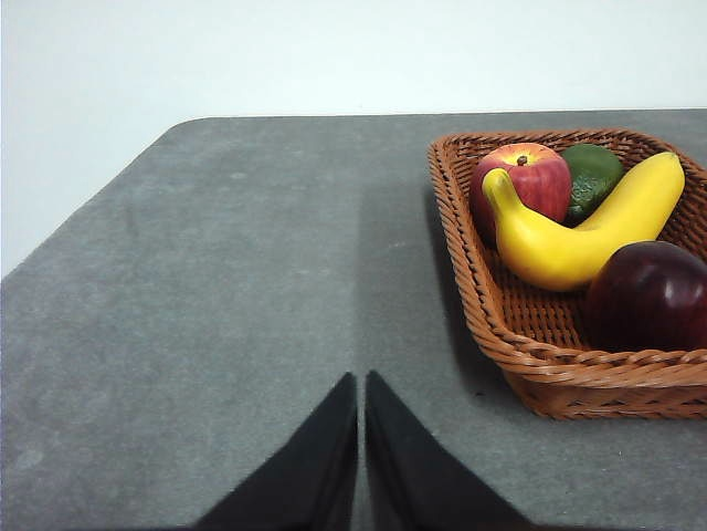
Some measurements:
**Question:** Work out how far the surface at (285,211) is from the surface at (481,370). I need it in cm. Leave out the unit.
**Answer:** 24.4

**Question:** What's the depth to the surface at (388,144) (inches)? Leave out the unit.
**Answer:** 23.8

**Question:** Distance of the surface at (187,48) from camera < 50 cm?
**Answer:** No

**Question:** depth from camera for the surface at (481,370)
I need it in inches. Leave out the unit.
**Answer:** 11.2

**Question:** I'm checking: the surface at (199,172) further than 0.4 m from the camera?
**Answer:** Yes

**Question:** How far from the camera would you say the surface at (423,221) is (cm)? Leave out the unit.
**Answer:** 43.4

